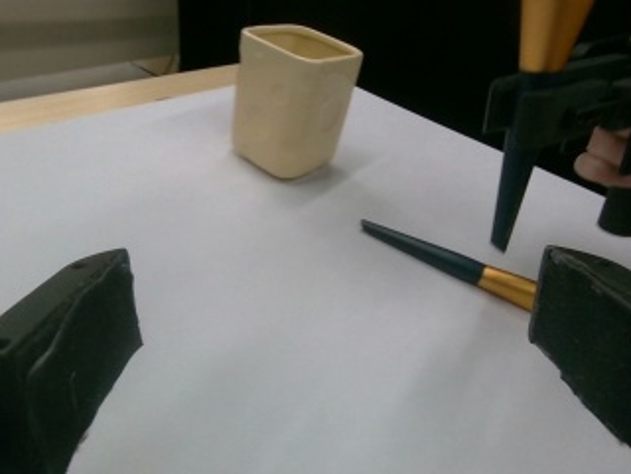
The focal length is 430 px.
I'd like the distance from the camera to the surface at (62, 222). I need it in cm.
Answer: approx. 28.0cm
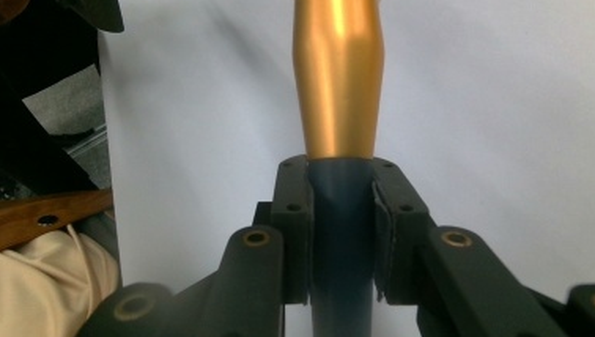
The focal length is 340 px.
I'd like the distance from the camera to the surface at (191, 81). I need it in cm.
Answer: approx. 26.1cm
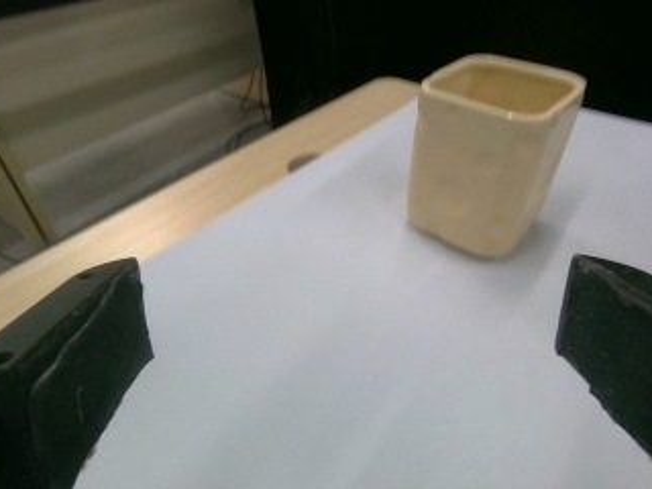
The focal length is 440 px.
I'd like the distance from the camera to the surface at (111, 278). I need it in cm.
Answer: approx. 7.9cm
